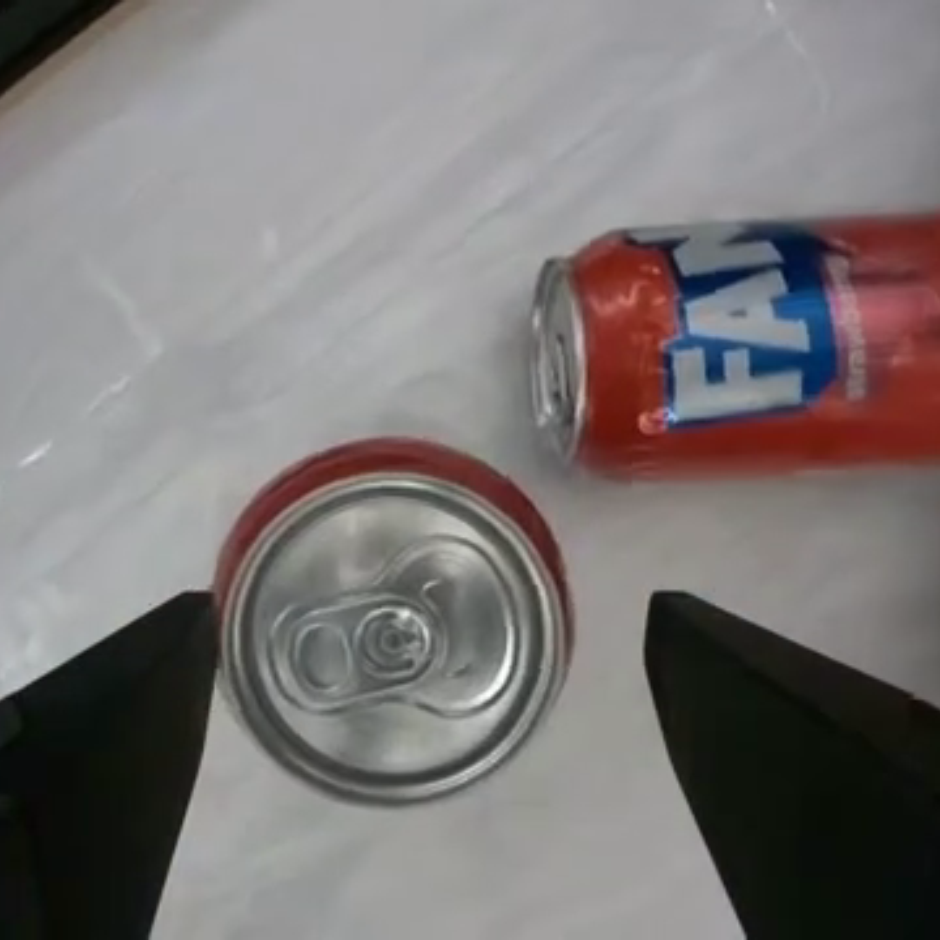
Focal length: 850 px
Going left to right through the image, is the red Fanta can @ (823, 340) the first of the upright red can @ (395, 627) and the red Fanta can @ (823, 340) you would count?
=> No.
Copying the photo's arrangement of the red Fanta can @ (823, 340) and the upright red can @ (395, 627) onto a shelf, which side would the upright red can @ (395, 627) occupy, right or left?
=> Left.
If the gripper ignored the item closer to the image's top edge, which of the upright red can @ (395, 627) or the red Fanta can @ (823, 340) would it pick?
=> The upright red can.
